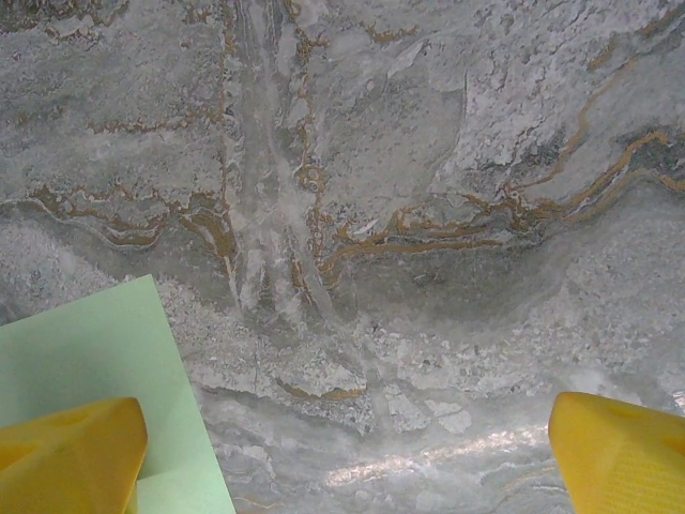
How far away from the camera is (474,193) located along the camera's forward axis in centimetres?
13.8

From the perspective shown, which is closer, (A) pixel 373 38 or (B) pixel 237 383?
(A) pixel 373 38

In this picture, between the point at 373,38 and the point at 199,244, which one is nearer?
the point at 373,38

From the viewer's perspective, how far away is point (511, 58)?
0.128 meters

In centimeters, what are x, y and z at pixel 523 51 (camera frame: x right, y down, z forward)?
(5.5, -6.3, 12.6)

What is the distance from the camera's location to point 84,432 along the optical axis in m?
0.075

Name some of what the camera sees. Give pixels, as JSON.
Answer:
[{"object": "green sheet", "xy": [86, 343]}]

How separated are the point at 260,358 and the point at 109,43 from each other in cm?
15.1

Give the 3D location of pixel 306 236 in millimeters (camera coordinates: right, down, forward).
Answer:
(-14, -8, 162)

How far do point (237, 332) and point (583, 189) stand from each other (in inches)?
5.59

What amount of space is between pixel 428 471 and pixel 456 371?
1.72 inches

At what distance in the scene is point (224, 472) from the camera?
0.647 ft

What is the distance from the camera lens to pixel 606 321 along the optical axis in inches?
5.14

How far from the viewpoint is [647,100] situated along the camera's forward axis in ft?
0.386

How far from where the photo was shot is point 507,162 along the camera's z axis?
5.23 inches

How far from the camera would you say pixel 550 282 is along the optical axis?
0.134m

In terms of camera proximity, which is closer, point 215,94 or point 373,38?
point 373,38

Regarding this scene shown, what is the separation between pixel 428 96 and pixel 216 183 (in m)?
0.090
